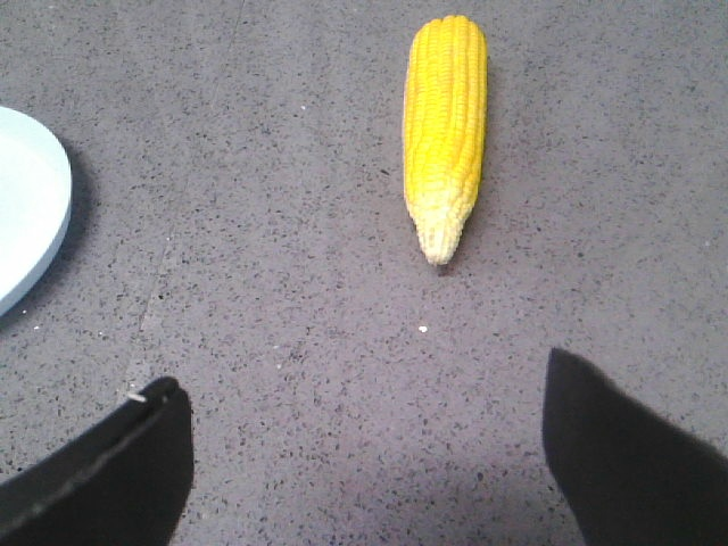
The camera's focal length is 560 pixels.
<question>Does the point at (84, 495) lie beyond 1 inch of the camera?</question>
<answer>yes</answer>
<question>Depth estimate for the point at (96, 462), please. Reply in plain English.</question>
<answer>3.2 inches or so.</answer>
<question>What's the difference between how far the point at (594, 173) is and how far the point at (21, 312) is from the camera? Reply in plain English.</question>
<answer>I'd say 2.0 inches.</answer>
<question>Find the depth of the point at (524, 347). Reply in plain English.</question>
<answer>It's 11.2 inches away.</answer>
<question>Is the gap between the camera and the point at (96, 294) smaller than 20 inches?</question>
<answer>yes</answer>
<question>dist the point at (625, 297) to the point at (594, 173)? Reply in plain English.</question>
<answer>Estimated: 3.5 inches.</answer>
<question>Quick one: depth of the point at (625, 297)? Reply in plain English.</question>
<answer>About 11.8 inches.</answer>
